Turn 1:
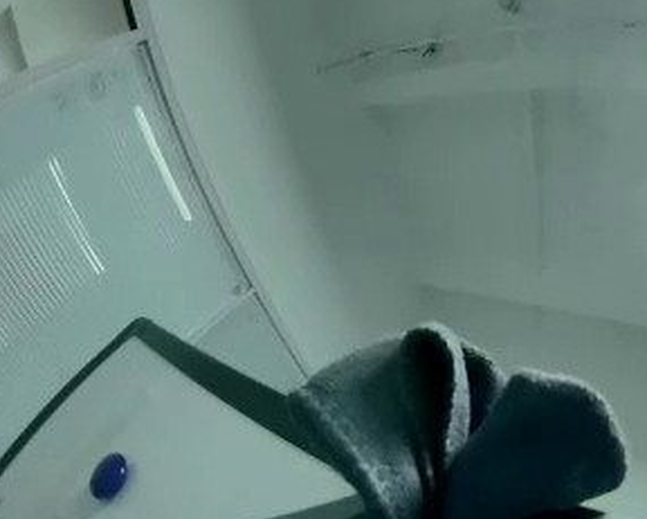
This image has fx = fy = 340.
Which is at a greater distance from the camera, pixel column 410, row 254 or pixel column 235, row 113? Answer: Probably pixel column 410, row 254.
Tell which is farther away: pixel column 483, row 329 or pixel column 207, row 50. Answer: I think pixel column 483, row 329.
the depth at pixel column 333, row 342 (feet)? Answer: Depth: 7.5 ft.
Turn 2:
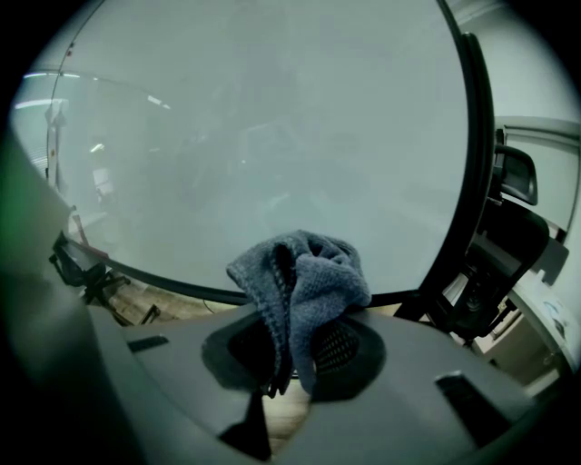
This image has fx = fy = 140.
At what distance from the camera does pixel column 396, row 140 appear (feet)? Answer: About 1.1 ft from the camera.
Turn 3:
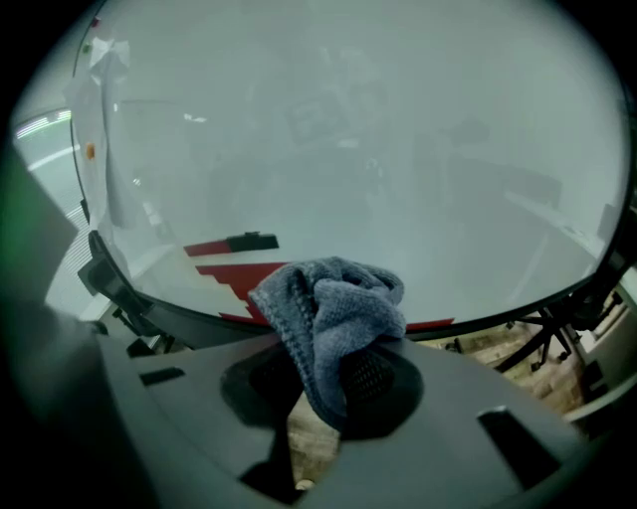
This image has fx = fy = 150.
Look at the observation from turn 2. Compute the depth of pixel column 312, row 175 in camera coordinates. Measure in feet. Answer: Pixel column 312, row 175 sits about 1.2 ft away.
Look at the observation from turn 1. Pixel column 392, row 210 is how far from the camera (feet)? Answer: Roughly 8.5 ft.
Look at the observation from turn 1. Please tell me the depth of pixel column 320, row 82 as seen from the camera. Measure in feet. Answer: It's about 6.7 ft away.
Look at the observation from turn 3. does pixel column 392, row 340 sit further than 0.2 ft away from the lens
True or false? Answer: true
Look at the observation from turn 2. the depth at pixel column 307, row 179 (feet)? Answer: It's roughly 1.2 ft from the lens.
